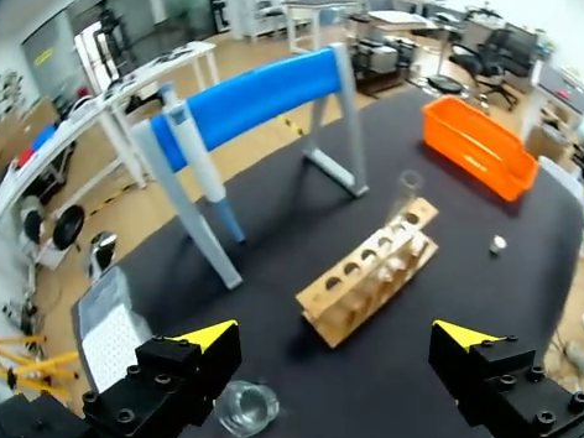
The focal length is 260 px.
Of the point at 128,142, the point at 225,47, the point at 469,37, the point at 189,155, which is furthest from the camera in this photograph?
the point at 225,47

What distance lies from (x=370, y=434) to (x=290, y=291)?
0.250 metres

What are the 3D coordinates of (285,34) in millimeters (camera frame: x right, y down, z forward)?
(-249, -3154, 3697)

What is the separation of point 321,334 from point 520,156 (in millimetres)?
611

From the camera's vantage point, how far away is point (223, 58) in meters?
3.253

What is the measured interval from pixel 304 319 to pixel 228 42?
16.097 feet

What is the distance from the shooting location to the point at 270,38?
3584 mm

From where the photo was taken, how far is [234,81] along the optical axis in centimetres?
27.6

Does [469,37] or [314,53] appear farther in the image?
[469,37]

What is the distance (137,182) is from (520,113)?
12.458 feet

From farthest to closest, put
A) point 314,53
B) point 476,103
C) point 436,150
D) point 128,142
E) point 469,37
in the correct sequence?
1. point 469,37
2. point 476,103
3. point 128,142
4. point 436,150
5. point 314,53

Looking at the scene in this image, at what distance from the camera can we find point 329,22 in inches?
156.25

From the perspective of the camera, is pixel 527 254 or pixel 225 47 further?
pixel 225 47

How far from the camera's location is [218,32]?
4.483m

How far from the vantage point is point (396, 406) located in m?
0.272

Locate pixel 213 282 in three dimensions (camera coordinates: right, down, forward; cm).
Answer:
(-13.5, 10.5, 42.2)

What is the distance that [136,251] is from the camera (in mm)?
480

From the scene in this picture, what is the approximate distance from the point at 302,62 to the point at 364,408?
1.548 feet

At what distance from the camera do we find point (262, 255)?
44.2cm

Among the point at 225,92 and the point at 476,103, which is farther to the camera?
the point at 476,103

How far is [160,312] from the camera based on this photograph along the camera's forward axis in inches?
15.72

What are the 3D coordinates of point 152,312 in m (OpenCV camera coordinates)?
(-0.253, 0.159, 0.400)

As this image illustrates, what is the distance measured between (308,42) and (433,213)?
3927 mm
